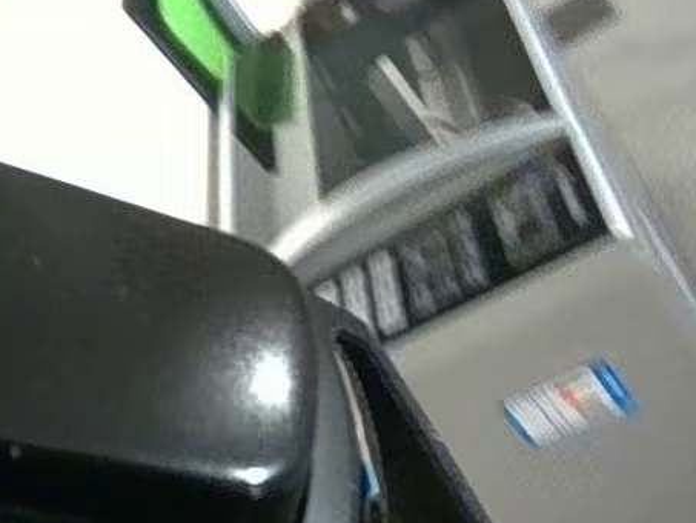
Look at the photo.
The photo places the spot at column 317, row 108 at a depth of 0.862 meters.
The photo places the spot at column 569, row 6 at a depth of 1.395 meters.
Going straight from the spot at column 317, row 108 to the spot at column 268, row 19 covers 0.298 meters.
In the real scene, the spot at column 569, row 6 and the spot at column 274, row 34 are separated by 0.521 meters, point to point.
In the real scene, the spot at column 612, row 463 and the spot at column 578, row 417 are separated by 0.055 meters, point to point.
